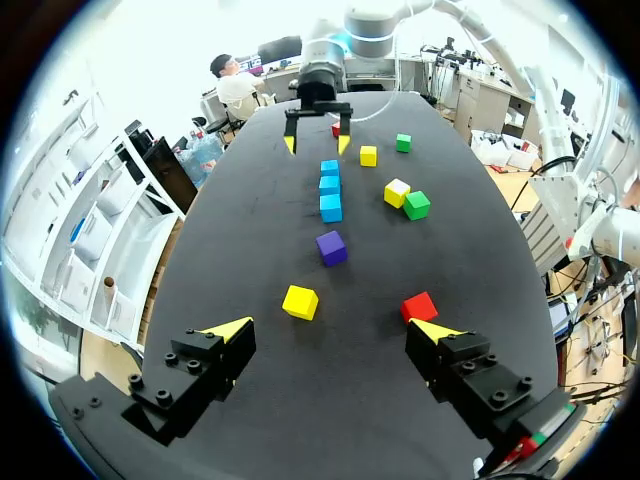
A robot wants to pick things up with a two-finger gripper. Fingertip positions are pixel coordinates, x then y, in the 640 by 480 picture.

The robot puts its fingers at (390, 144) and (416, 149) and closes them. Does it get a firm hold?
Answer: Yes

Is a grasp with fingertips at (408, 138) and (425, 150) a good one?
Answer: No

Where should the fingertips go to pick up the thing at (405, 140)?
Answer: [[392, 145], [414, 148]]

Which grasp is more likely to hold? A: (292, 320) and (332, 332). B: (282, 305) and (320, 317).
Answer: B

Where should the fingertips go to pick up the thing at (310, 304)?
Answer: [[273, 318], [333, 289]]

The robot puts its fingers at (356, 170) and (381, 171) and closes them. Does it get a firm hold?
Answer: No

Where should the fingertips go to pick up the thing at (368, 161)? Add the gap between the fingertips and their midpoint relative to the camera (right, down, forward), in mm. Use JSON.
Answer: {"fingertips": [[356, 159], [381, 161]], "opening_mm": 51, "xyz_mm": [78, -169, 393]}

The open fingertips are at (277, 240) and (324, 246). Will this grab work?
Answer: No

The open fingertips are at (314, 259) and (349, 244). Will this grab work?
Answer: Yes

